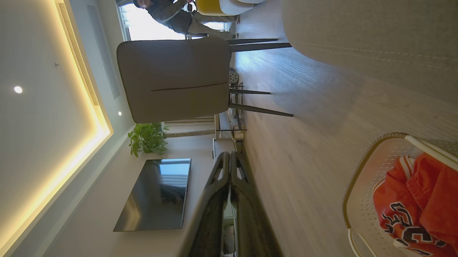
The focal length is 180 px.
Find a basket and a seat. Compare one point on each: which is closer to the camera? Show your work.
Basket: pixel (396, 145), depth: about 33.5 cm
Seat: pixel (174, 70), depth: about 83.2 cm
Comparison: 33.5 < 83.2
Answer: basket
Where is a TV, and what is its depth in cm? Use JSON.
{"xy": [153, 211], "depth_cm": 214.9}
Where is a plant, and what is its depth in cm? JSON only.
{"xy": [147, 136], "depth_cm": 333.0}
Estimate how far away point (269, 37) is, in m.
1.461
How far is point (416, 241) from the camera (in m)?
0.309
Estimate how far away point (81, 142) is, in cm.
285.8
